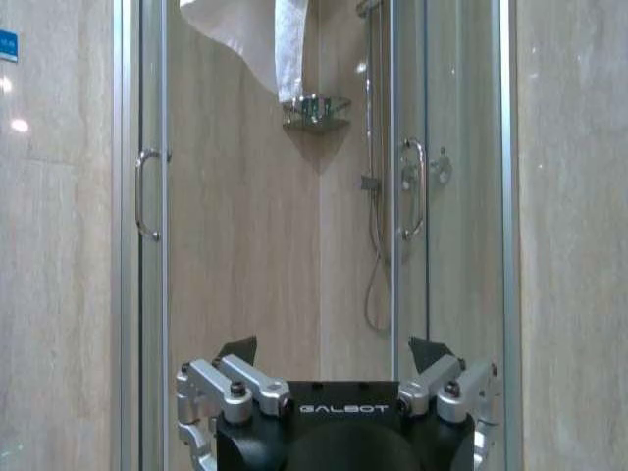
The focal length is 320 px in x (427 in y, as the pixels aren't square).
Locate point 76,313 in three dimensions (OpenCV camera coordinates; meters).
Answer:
(-0.750, 0.171, 0.993)

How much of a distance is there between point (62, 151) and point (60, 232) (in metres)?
0.19

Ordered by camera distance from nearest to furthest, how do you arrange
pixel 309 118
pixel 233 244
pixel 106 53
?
pixel 106 53
pixel 233 244
pixel 309 118

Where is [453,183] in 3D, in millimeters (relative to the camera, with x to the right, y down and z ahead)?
(434, -136, 1003)

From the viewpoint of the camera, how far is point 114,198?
1043 mm

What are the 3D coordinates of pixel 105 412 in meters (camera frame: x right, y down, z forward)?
(-0.681, 0.418, 1.028)

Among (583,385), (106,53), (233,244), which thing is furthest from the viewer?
(233,244)

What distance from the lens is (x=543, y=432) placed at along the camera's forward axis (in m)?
0.82

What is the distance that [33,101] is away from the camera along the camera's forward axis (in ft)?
3.11

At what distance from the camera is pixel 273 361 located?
1417 millimetres

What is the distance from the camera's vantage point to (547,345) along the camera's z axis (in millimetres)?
808

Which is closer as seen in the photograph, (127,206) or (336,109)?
(127,206)

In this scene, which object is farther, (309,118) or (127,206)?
(309,118)

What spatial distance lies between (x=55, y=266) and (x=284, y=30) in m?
0.94

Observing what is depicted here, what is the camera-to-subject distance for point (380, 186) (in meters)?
1.26

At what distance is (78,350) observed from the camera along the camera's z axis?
994mm

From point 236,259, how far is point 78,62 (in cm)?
72.1

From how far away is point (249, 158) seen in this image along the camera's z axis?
1372mm

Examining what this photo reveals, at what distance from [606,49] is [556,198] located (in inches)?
10.34

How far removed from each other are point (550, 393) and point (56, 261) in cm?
142.0

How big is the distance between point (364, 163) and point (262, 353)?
75.4 cm

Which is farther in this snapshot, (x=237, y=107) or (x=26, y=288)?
(x=237, y=107)

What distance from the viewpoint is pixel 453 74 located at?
3.246ft
